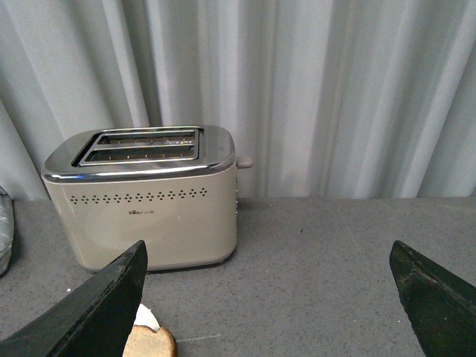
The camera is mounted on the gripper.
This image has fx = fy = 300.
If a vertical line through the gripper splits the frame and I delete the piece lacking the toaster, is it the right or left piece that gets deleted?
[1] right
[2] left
1

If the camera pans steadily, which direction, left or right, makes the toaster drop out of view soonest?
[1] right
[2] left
1

